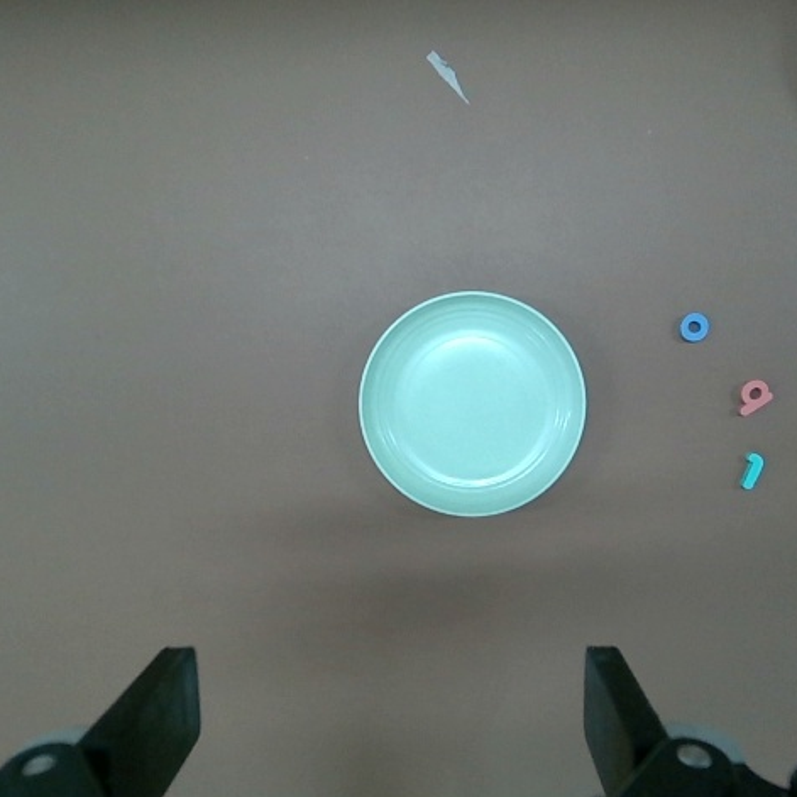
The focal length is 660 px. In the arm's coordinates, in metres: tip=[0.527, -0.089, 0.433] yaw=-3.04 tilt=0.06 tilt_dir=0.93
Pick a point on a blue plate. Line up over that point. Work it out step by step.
Blue plate: at (472, 381)
Where the gripper would land: (443, 419)
Offset right in the image ≈ 0.028 m
Offset up in the image ≈ 0.033 m
Image right, in the arm's axes = (cos(yaw), sin(yaw)) = (cos(-3.04), sin(-3.04)) = (-0.995, -0.101)
Image up, in the arm's axes = (-sin(yaw), cos(yaw)) = (0.101, -0.995)
Move = offset right · image right + offset up · image up = 0.028 · (-0.995, -0.101) + 0.033 · (0.101, -0.995) = (-0.025, -0.036) m
Goal = tip + move = (0.527, -0.089) + (-0.025, -0.036) = (0.502, -0.125) m
Distance to move = √((-0.025)² + (-0.036)²) = 0.044 m
Lined up before the move (within 0.02 m)? 0.044 ≥ 0.02, so no
